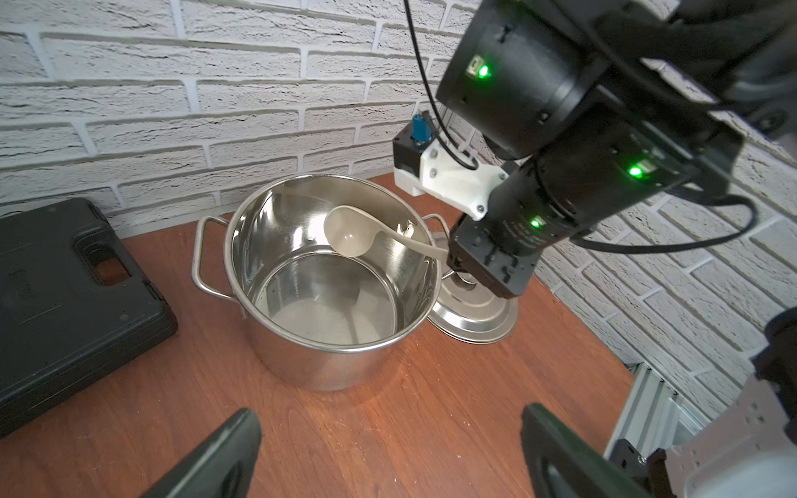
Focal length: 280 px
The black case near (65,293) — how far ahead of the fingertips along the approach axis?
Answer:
approximately 20.8 centimetres
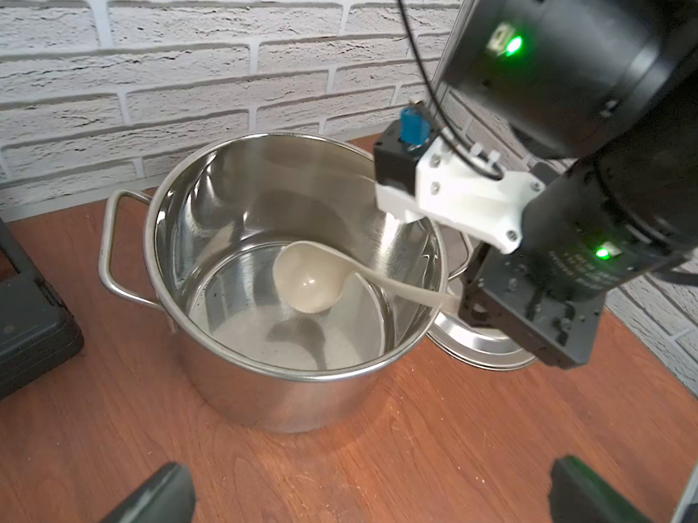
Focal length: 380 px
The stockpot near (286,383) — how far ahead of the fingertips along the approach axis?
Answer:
approximately 14.6 centimetres
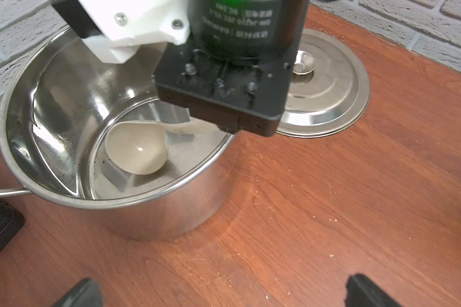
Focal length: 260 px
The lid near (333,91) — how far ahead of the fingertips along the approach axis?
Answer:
approximately 37.8 centimetres
